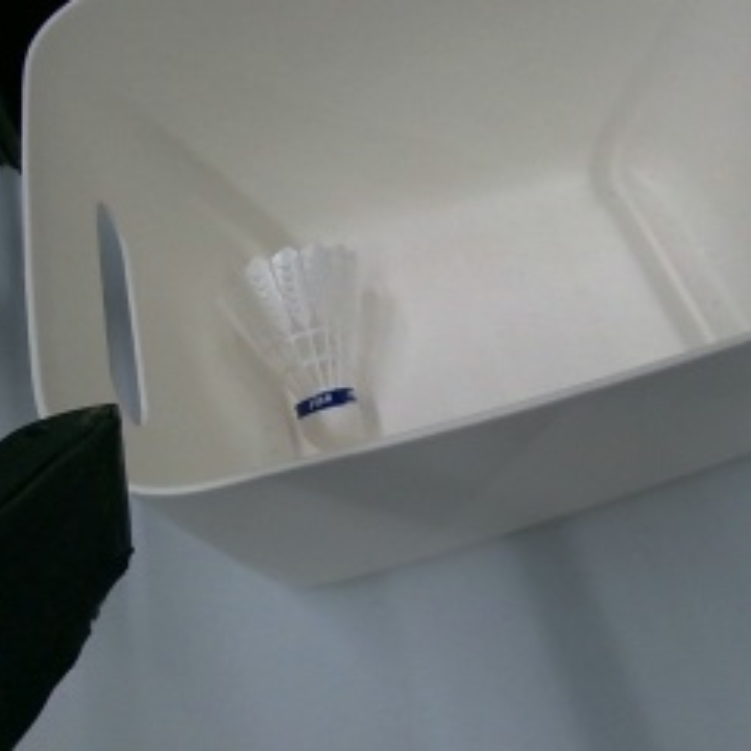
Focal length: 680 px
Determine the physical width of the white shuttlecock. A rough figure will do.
5 centimetres

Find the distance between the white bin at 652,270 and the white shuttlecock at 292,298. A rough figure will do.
17 centimetres

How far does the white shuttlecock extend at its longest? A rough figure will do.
8 centimetres

